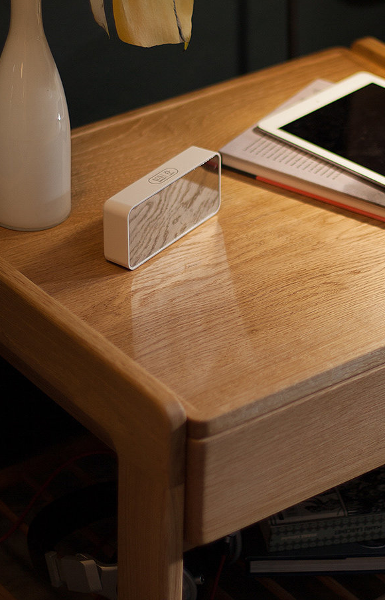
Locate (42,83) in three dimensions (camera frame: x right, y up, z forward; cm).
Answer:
(-14, 20, 122)

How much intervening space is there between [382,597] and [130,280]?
1.55 feet

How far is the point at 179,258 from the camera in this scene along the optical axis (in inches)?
50.4

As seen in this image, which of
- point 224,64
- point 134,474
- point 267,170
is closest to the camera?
point 134,474

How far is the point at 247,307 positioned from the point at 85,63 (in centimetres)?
52

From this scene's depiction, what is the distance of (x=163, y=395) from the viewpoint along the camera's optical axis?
3.52 ft

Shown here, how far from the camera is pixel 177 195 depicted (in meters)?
1.27

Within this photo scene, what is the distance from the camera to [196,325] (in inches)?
46.6

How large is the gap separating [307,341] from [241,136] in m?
0.36

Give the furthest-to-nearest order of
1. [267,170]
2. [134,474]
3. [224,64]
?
[224,64], [267,170], [134,474]

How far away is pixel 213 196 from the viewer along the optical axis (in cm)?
133

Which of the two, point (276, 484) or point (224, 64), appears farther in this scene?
point (224, 64)

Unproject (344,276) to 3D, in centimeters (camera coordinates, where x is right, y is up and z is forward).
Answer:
(15, 2, 126)

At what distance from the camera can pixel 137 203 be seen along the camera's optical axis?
3.99 feet

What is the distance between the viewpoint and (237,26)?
1709 millimetres

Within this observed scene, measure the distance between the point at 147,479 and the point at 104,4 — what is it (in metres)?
0.61

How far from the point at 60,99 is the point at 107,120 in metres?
0.24

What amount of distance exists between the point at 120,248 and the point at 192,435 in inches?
9.3

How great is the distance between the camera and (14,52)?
1.21 metres

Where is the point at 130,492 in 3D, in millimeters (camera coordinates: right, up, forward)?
(-54, -169, 1148)

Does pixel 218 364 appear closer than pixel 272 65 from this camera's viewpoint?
Yes

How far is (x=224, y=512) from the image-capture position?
1134 mm

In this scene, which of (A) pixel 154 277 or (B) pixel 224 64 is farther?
(B) pixel 224 64
